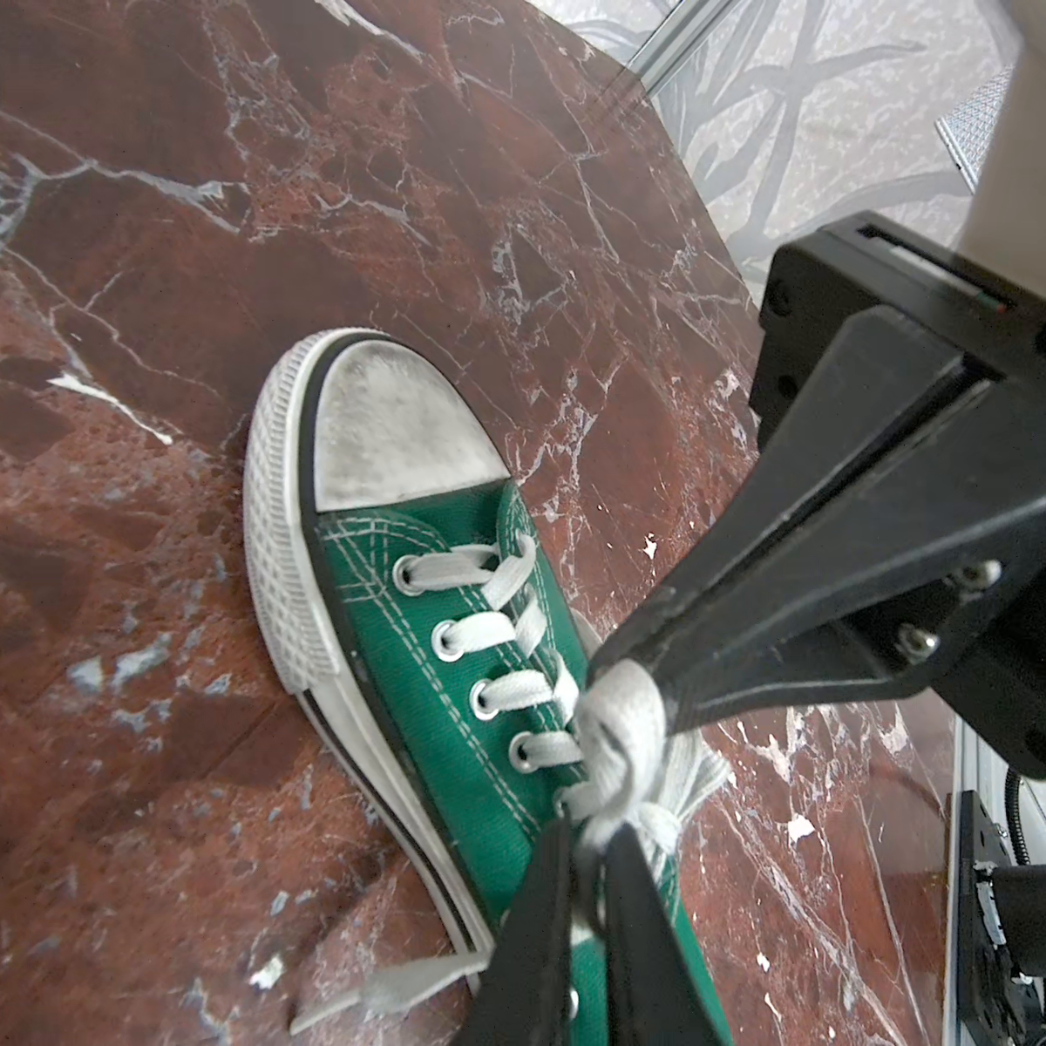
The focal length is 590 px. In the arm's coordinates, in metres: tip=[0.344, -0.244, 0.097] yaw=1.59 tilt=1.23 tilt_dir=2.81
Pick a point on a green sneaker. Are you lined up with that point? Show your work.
Green sneaker: at (425, 648)
Going straight down, the gripper lands at: (336, 902)
Error right in the picture ~ -0.008 m, ignoring height (the point only appears right of the landing spot because of the viewpoint)
Error up in the picture ~ 0.048 m
Picture right, in the arm's axes = (cos(yaw), sin(yaw)) = (cos(1.59), sin(1.59)) = (-0.019, 1.000)
Picture up, in the arm's axes = (-sin(yaw), cos(yaw)) = (-1.000, -0.019)
Move = error right * picture right + error up * picture up = -0.008 * (-0.019, 1.000) + 0.048 * (-1.000, -0.019) = (-0.048, -0.009) m
Target = tip + move = (0.344, -0.244) + (-0.048, -0.009) = (0.296, -0.253) m
Distance to move = sqrt((-0.048)**2 + (-0.009)**2) = 0.049 m
Lined up (within 0.02 m)? 0.049 >= 0.02, so no
